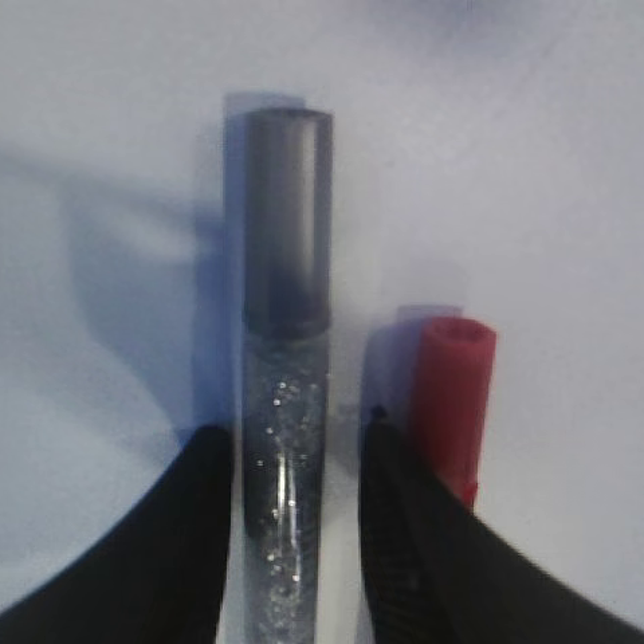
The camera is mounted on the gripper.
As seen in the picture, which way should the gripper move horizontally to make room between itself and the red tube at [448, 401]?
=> left
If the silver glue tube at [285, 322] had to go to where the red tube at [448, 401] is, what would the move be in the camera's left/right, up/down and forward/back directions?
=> right by 2.7 centimetres, then down by 1.4 centimetres, then forward by 1.3 centimetres
